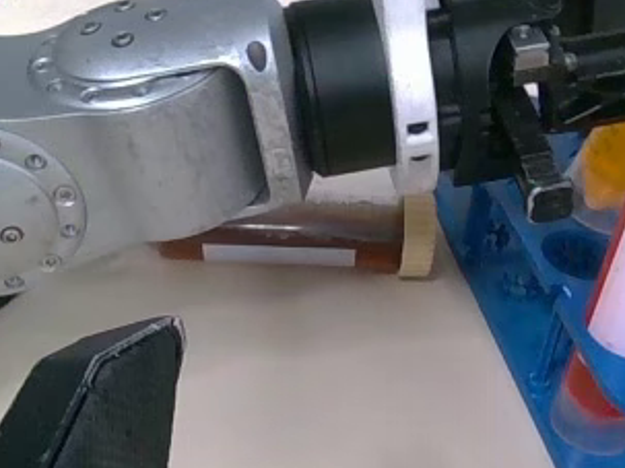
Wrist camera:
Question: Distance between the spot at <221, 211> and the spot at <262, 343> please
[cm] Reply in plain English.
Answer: In the real scene, the spot at <221, 211> and the spot at <262, 343> are separated by 7.5 cm, point to point.

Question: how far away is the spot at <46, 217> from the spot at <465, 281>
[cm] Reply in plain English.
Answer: The distance from the spot at <465, 281> to the spot at <46, 217> is 17.0 cm.

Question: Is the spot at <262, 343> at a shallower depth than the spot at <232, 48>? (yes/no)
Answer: No.

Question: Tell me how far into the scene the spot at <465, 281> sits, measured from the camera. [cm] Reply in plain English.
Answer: Along the camera's viewing axis, the spot at <465, 281> is 32.0 cm out.

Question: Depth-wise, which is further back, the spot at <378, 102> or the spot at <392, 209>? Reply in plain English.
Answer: Comparing the spot at <392, 209> and the spot at <378, 102>, the more distant object is the spot at <392, 209>.

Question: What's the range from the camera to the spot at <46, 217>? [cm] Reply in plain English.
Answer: The spot at <46, 217> lies at roughly 20.6 cm from the camera.

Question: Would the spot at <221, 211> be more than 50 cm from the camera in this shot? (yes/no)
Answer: No.

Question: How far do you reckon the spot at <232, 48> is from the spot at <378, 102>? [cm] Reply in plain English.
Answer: Going straight from the spot at <232, 48> to the spot at <378, 102> covers 4.1 cm.

